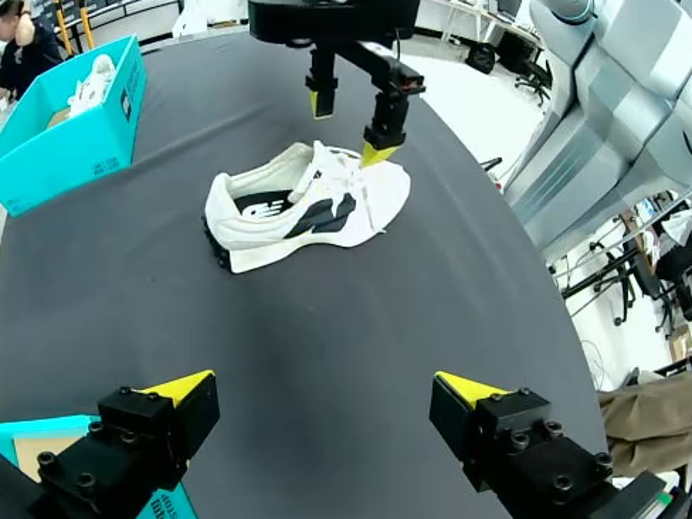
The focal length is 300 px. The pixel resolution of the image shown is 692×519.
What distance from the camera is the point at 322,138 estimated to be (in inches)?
19.79

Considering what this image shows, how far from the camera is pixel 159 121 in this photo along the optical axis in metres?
0.460

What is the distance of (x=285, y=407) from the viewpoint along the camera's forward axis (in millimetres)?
296

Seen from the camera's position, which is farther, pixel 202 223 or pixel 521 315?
pixel 521 315

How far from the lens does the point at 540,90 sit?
300.0 cm

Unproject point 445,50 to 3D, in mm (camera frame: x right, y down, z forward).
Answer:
(1336, -2690, 3023)

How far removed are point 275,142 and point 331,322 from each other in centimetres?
32.1

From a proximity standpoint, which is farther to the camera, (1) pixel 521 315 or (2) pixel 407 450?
(1) pixel 521 315

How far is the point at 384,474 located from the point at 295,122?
57.1 centimetres

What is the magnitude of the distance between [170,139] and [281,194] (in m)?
0.276

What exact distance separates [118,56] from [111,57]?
2.0 cm

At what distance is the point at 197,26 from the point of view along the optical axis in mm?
1790

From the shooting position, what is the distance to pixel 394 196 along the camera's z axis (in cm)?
40.7

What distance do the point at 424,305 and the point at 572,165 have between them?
23.00 inches

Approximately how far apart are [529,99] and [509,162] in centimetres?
201.1

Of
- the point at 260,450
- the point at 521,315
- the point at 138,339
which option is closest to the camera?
the point at 260,450

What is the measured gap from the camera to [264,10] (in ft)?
0.415

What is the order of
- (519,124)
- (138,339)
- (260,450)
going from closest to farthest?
(260,450) → (138,339) → (519,124)

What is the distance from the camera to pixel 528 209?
0.749 m

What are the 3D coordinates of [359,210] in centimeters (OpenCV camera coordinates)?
(1.7, -6.2, 37.9)

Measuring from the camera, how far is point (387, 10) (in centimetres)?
14.3

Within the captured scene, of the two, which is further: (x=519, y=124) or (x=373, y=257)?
(x=519, y=124)

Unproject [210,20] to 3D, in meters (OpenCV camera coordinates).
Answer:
(-1.318, -2.450, 2.080)
